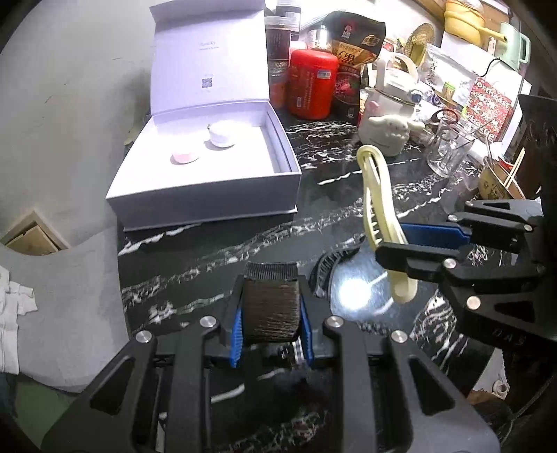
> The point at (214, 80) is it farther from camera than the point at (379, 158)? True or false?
True
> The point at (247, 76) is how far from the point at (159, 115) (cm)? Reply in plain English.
The 3D distance between the point at (159, 115) and the point at (247, 76) comes to 17.6 centimeters.
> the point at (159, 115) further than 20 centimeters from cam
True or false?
True
